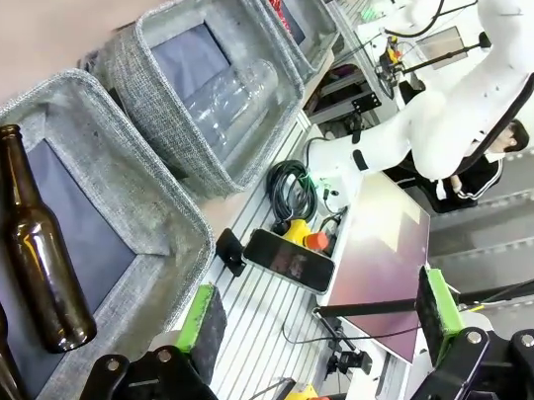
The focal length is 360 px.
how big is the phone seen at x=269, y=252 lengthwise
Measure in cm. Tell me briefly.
16 cm.

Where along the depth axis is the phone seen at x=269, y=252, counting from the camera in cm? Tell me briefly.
Approximately 62 cm.

